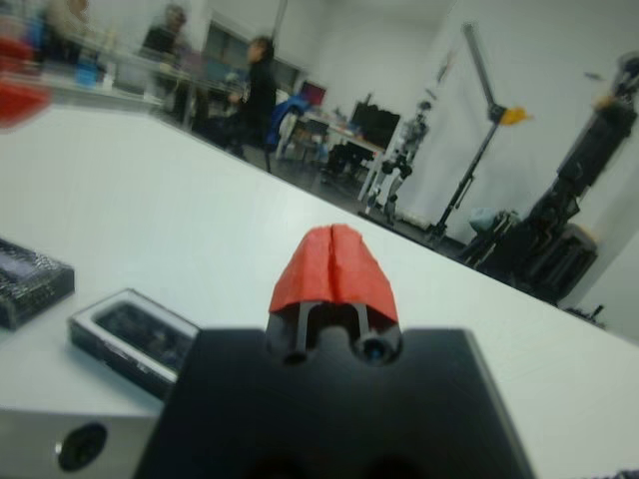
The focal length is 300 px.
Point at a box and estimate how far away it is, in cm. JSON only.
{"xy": [134, 335], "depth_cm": 20.4}
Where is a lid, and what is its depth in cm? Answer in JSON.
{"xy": [29, 280], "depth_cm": 20.3}
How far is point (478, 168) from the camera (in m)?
2.99
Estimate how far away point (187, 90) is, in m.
3.19
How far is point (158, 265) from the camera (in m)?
0.31
